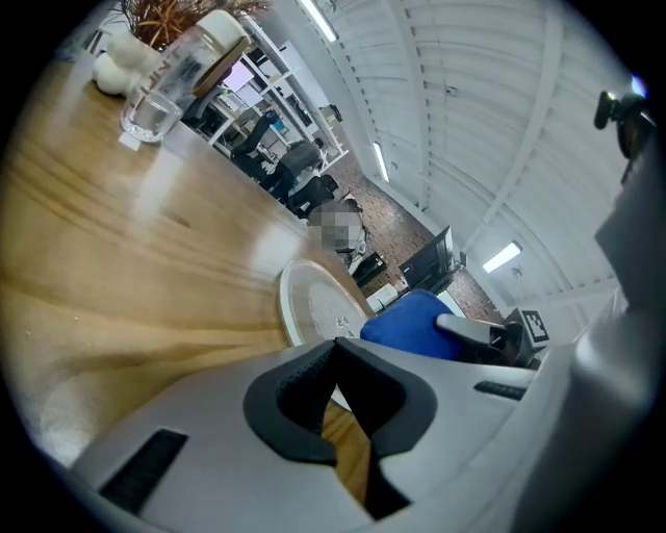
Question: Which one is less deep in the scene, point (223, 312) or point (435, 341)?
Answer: point (223, 312)

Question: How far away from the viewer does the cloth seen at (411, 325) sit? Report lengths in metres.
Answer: 0.19 metres

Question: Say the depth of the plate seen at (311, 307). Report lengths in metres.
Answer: 0.19 metres

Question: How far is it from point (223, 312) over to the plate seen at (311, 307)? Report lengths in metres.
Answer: 0.11 metres

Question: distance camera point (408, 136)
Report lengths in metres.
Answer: 2.25 metres

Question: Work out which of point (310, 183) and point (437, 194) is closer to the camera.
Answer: point (310, 183)

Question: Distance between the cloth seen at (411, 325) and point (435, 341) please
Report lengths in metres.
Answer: 0.04 metres

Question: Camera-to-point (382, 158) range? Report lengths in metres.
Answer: 2.95 metres

